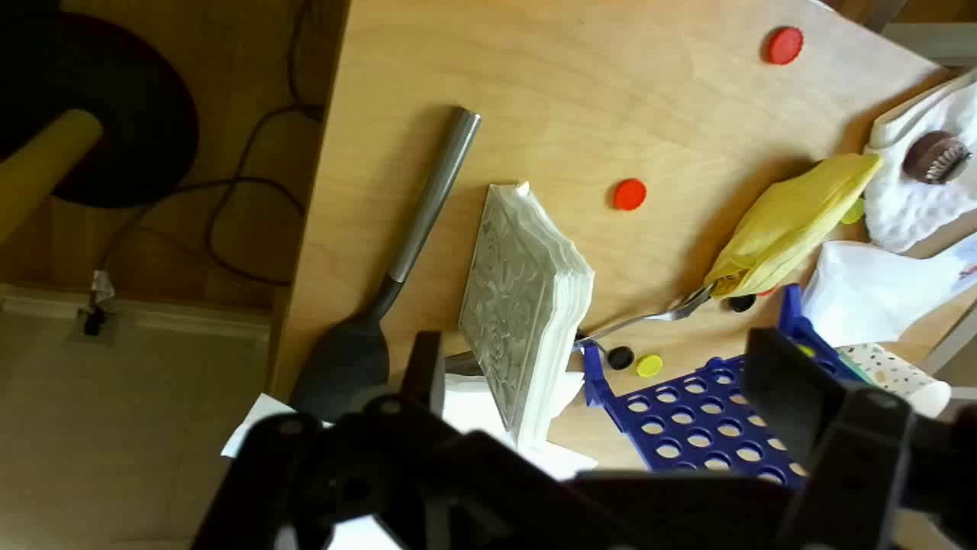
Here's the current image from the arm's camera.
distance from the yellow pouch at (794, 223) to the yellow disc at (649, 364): 0.23 metres
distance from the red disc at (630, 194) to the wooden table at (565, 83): 0.13 metres
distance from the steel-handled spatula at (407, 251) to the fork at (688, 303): 0.33 metres
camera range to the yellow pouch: 0.57 metres
